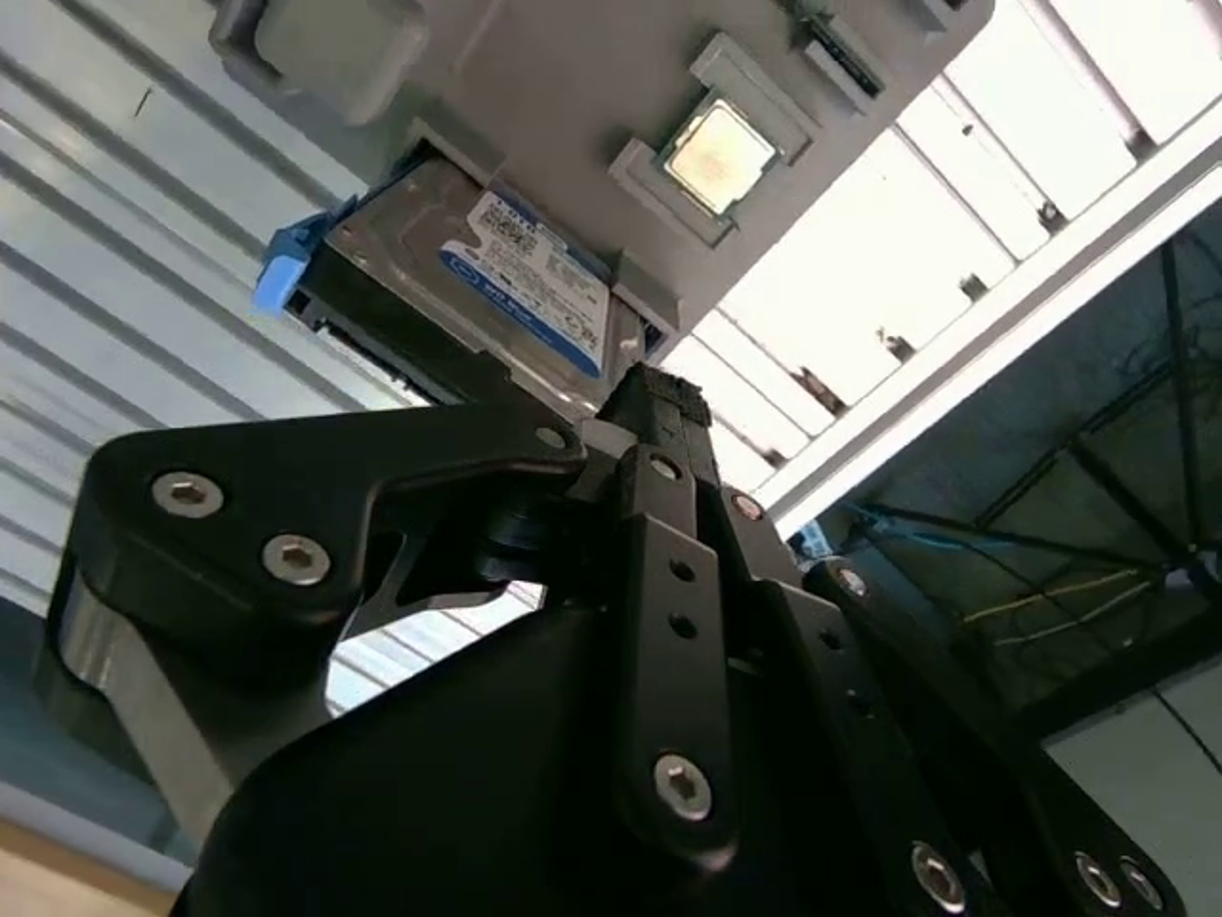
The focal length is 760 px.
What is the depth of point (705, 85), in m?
0.280
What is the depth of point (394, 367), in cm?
19.3
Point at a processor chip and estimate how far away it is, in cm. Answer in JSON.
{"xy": [718, 157], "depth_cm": 29.0}
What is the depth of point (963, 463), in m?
1.320
